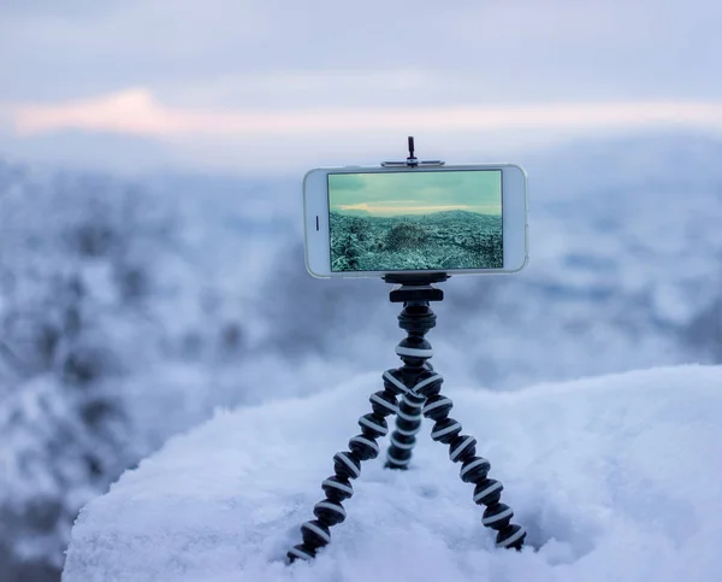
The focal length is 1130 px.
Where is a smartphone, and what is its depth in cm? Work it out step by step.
Location: (414, 219)
Edges: (306, 222), (525, 217)
Span in the image = √((525 − 306)² + (222 − 217)²) = 219 px
Real span ≈ 14.7 cm
Distance from the camera = focal length × real span ÷ span in the image = 1130 × 14.7 ÷ 219 = 75.8 cm
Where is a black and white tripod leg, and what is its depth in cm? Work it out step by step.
Location: (347, 474)
Edges: (294, 560), (395, 384)
Span in the image = √((395 − 294)² + (560 − 384)²) = 203 px
Real span ≈ 13.7 cm
Distance from the camera = focal length × real span ÷ span in the image = 1130 × 13.7 ÷ 203 = 76.3 cm
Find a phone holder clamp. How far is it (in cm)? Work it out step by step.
Location: (413, 159)
Edges: (382, 162), (444, 162)
Span in the image = 444 − 382 = 62 px
Real span ≈ 4.1 cm
Distance from the camera = focal length × real span ÷ span in the image = 1130 × 4.1 ÷ 62 = 74.7 cm
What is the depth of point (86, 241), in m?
1.00
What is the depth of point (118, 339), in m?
1.01
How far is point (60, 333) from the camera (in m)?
0.99
